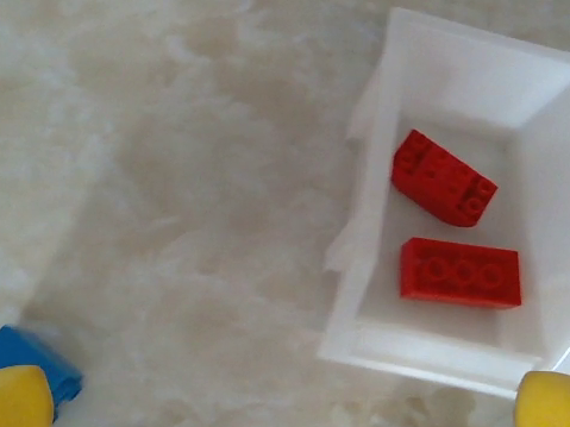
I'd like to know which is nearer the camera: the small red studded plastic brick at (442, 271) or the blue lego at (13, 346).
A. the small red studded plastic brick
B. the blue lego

B. the blue lego

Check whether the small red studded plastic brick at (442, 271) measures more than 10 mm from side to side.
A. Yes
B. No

A. Yes

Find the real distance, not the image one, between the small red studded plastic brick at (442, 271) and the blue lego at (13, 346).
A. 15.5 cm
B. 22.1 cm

B. 22.1 cm

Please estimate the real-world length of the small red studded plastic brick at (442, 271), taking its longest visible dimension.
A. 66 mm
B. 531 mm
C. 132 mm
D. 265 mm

A. 66 mm

